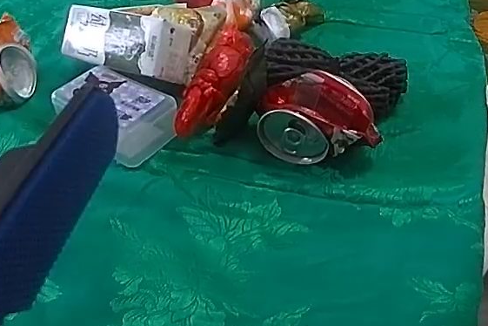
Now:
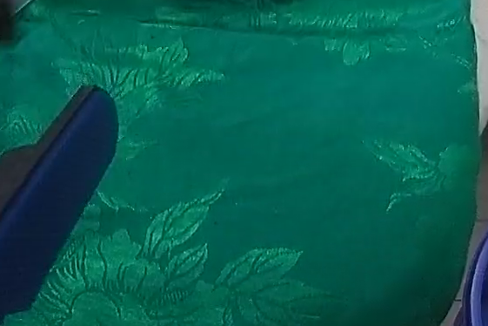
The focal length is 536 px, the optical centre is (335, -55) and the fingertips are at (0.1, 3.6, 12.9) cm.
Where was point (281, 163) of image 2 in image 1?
[350, 289]
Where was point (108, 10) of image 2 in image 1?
[215, 171]
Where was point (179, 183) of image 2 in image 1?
[280, 299]
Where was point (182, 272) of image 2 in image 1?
out of view
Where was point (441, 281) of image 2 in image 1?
out of view
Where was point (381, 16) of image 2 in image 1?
[420, 192]
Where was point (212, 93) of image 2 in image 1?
[301, 240]
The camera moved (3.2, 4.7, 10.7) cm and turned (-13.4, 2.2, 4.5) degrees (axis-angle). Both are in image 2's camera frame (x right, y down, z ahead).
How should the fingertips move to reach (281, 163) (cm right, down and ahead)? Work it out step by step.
Same point in image 1: (350, 289)
Lens distortion: too large to triangulate
Estimated depth ≈ 19.6 cm
Right of the camera ≈ -2.1 cm
Down from the camera ≈ 8.5 cm
Offset = (right, down, depth) − fingertips = (-2.1, 8.5, 19.6) − (0.1, 3.6, 12.9) = (-2.2, 4.9, 6.7) cm
Between the fingers? no
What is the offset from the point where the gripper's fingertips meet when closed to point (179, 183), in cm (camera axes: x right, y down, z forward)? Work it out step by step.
Same point in image 1: (280, 299)
Lens distortion: too large to triangulate
Estimated depth ≈ 18.5 cm
Right of the camera ≈ -6.0 cm
Down from the camera ≈ 9.1 cm
Offset = (right, down, depth) − fingertips = (-6.0, 9.1, 18.5) − (0.1, 3.6, 12.9) = (-6.1, 5.5, 5.6) cm
Between the fingers? no
